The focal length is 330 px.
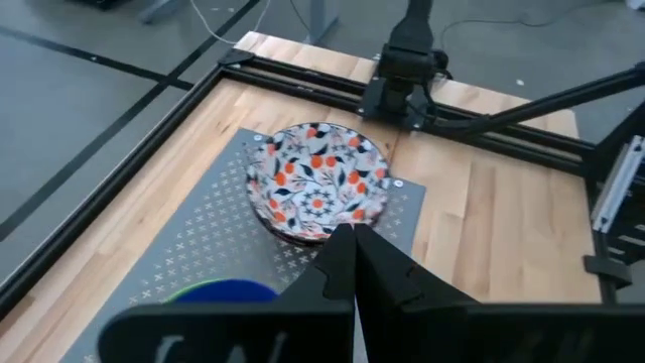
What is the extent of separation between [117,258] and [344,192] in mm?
348

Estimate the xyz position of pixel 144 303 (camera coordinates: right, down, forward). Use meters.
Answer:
(-0.153, 0.100, 0.273)

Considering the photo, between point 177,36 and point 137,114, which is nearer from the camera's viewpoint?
point 137,114

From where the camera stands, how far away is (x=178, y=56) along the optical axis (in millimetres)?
2231

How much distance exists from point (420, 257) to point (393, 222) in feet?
0.574

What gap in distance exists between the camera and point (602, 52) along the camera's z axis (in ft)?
8.380

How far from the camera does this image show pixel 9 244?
4.551 ft

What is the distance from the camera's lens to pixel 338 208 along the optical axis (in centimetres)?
31.0

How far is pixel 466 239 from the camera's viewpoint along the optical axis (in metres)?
0.498

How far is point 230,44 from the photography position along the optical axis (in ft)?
7.702

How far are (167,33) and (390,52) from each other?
2.446 meters

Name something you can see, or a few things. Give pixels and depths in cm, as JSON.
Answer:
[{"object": "floral bowl", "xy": [317, 184], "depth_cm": 32.3}]

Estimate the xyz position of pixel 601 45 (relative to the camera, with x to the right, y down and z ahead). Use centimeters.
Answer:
(223.8, -112.6, 261.7)

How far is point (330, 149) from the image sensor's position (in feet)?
1.047

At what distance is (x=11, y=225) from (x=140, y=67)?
3.962ft

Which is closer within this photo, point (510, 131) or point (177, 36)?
point (510, 131)

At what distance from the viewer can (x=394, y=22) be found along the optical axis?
2.533 meters

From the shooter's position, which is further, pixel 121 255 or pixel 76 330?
pixel 121 255
